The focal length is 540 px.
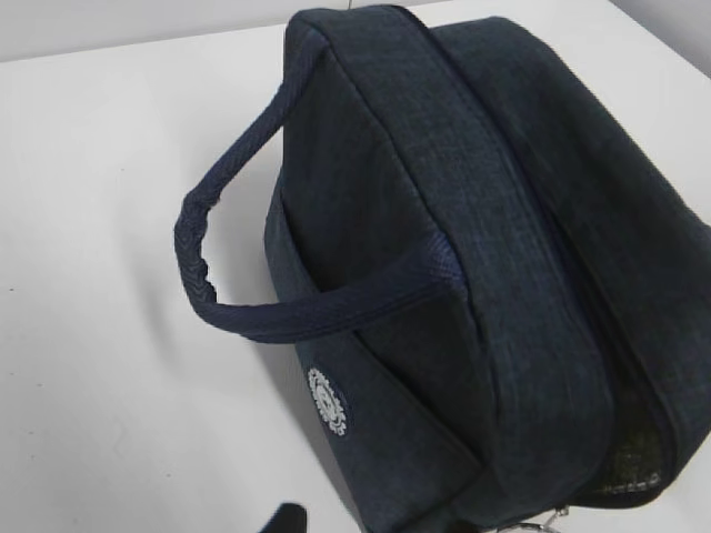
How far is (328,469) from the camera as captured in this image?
31.9 centimetres

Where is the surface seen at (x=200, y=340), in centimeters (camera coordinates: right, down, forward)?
(-9.9, 5.6, 34.2)

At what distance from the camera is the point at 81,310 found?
0.340m

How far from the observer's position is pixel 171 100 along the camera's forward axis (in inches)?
17.11

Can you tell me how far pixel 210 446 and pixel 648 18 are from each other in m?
0.682

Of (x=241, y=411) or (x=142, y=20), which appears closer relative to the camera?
(x=241, y=411)

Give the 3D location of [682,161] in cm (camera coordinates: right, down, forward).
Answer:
(31.1, -8.7, 52.8)

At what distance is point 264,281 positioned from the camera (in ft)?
1.222

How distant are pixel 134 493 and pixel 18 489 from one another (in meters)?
0.060

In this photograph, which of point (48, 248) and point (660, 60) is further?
point (660, 60)

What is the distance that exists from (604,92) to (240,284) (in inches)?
16.61

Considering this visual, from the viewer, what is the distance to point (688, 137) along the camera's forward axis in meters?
0.547

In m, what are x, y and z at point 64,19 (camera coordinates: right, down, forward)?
(-0.238, -0.189, 0.446)

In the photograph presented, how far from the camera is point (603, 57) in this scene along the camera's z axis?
58.4 centimetres

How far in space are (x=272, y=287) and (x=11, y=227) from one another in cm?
17.3

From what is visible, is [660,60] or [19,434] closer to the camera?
[19,434]

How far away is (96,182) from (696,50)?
2.140ft

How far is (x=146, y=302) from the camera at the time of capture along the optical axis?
34.8cm

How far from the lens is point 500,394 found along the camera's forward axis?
0.173m

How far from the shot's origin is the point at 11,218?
0.363 m

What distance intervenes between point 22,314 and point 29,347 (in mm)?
22
